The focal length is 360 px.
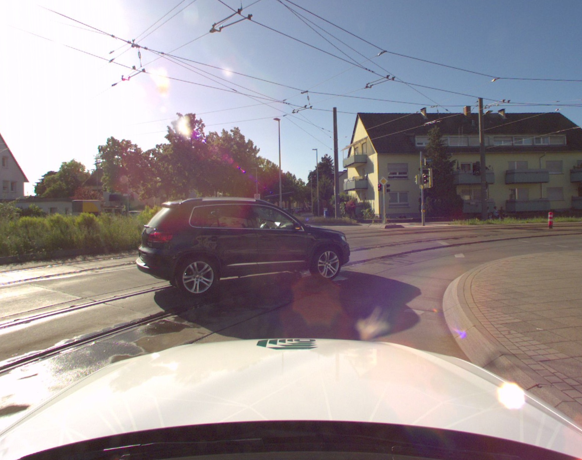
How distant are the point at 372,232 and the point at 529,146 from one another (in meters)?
28.9

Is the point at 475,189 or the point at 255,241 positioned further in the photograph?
the point at 475,189

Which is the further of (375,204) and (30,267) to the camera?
(375,204)

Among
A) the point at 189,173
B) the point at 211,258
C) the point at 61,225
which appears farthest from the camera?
the point at 189,173

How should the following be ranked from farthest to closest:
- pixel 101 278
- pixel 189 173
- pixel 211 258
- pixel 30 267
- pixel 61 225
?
pixel 189 173, pixel 61 225, pixel 30 267, pixel 101 278, pixel 211 258

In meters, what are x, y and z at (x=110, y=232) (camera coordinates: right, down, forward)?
(-6.45, 0.06, 12.65)

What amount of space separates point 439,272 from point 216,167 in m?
41.5

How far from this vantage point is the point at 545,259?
8251 mm

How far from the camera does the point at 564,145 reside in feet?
122

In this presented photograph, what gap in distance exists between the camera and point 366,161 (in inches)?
1508

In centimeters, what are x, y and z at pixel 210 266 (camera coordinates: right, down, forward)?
(-140, 61, 622)

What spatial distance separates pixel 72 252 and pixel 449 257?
11.2 meters

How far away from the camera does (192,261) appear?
6.08 metres

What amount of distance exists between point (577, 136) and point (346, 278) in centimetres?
4425

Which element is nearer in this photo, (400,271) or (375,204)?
(400,271)

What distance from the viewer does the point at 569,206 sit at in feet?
124

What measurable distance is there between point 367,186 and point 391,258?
97.4 feet

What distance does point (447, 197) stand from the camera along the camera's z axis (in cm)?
3095

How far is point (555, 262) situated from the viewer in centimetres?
772

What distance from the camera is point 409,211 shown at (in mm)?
35832

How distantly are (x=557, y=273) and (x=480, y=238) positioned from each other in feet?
26.4

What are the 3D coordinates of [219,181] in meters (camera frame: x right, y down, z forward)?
(-9.82, -6.56, 48.36)

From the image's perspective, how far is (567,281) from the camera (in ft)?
19.3
